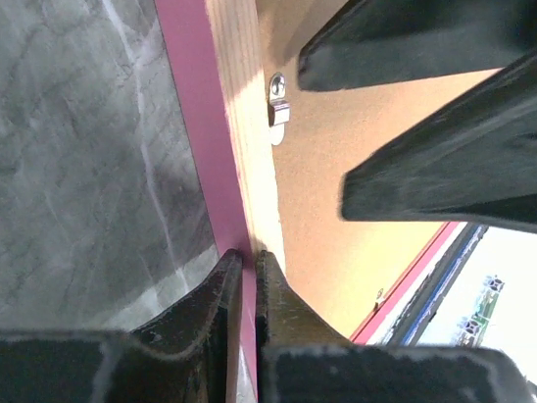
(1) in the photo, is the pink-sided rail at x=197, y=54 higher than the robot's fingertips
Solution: yes
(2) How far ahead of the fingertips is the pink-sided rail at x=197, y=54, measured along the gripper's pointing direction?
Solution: 1.5 cm
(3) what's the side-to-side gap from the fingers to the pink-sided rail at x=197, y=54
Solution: left: 1.2 cm
